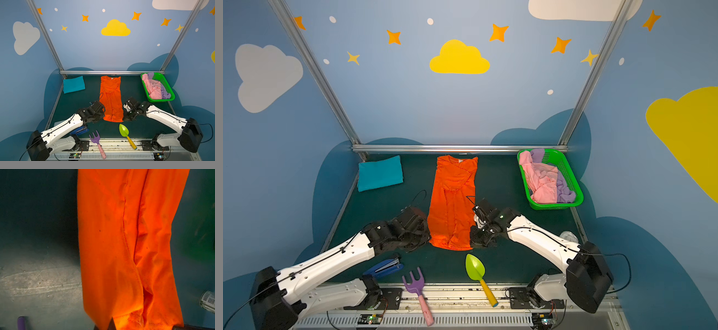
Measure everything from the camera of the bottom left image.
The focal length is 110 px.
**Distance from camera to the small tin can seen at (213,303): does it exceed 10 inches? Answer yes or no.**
Yes

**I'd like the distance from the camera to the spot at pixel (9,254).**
5.7 inches

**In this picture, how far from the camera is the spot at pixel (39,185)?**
5.7 inches

